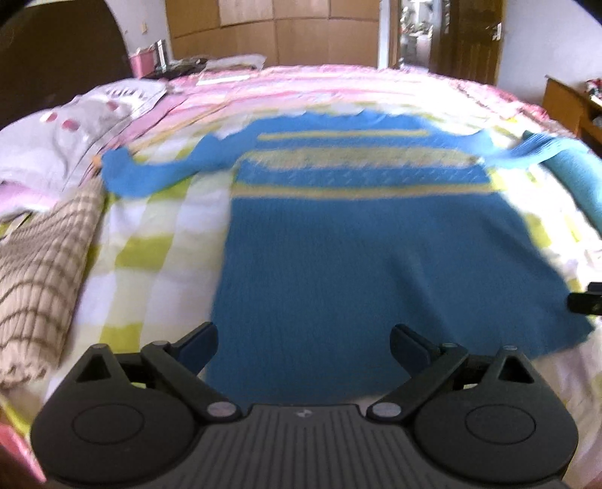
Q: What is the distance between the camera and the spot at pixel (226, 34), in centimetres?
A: 159.8 centimetres.
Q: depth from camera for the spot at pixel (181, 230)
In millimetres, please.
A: 272 millimetres.
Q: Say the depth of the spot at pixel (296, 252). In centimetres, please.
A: 23.9 centimetres.
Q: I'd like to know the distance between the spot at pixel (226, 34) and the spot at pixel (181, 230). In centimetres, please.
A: 223.7 centimetres.
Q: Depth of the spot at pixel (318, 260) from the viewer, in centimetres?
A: 23.2 centimetres.
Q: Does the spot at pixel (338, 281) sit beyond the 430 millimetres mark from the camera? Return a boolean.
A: False
